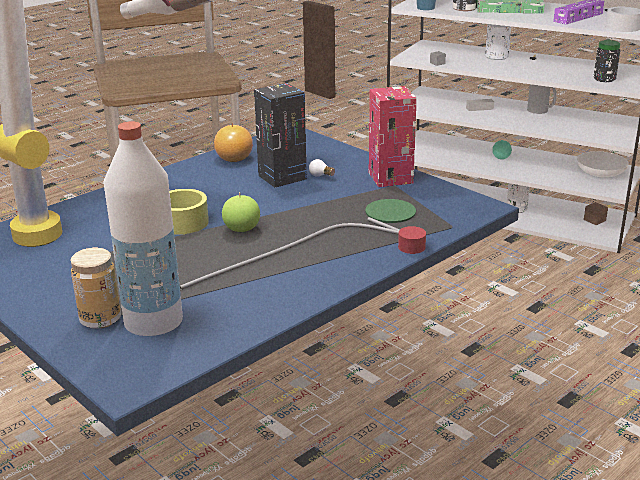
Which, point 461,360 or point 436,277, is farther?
point 436,277

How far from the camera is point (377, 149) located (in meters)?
1.71

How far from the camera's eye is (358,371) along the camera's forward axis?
2.19 meters

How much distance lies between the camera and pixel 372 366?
7.252 feet

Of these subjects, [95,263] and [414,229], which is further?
[414,229]

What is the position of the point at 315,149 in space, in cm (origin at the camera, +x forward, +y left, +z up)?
(191.1, 1.0, 19.8)

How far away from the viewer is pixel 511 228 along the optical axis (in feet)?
9.34

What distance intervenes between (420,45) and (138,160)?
194.4 centimetres

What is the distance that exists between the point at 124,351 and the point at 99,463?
768 millimetres

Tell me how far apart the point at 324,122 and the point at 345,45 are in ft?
3.95

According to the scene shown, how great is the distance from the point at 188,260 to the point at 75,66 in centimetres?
337.0

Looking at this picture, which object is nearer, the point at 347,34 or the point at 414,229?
the point at 414,229

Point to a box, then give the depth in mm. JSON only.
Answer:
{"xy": [392, 136], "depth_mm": 1686}

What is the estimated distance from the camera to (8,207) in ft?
10.05

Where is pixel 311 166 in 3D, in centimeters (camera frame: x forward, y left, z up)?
(176.5, 1.7, 14.8)

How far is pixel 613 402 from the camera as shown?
2.07 metres

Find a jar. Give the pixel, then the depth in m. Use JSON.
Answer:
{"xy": [95, 288], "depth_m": 1.263}

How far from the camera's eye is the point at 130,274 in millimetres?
1236

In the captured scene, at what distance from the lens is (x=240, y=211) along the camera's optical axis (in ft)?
5.02
